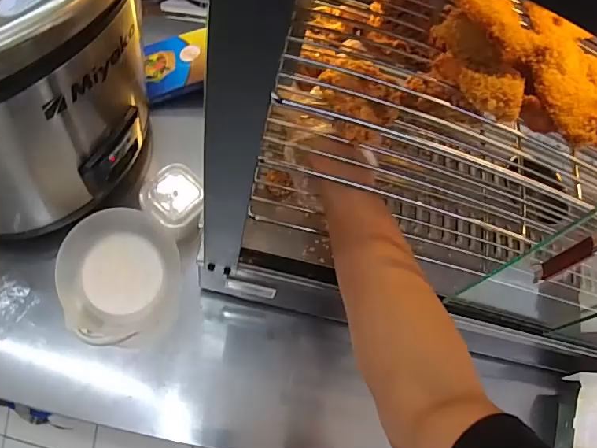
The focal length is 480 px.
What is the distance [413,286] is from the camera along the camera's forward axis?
1.251 ft

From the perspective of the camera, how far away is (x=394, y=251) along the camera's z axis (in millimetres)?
404

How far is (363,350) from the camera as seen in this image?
0.386 meters

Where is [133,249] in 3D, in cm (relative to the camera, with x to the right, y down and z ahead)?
(-20.9, 2.9, 58.7)

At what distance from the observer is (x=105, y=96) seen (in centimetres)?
56.1

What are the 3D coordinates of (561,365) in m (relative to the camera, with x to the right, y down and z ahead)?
(0.403, 0.200, 0.631)

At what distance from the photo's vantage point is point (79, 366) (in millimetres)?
560

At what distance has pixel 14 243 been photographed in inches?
24.49

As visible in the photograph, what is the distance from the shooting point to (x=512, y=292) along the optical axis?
823 millimetres

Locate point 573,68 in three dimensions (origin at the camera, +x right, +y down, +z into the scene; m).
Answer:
(0.240, -0.146, 0.361)

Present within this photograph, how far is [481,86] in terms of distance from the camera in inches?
13.79

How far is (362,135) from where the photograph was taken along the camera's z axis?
0.425m
